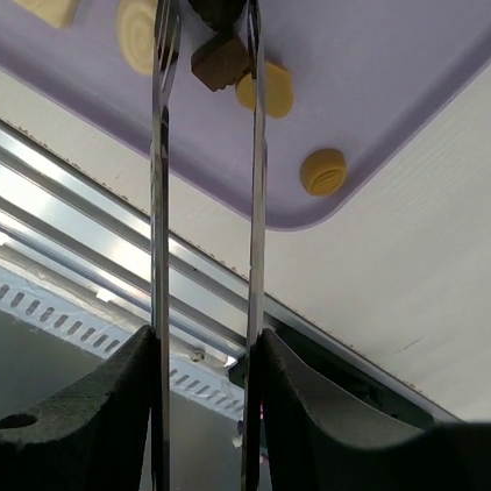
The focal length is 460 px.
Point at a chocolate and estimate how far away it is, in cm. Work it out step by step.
Location: (221, 58)
Opposite edges: (202, 80), (241, 41)
Span in the image = sqrt((241 - 202)**2 + (80 - 41)**2) = 55 px
Physical span ~ 2.4 cm
Depth = focal length * physical span / span in the image = 460 * 2.4 / 55 = 20.1 cm
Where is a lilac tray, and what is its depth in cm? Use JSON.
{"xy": [374, 64], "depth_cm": 21.4}
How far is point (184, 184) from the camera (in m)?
0.261
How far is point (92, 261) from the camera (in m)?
0.297
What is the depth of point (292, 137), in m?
0.238
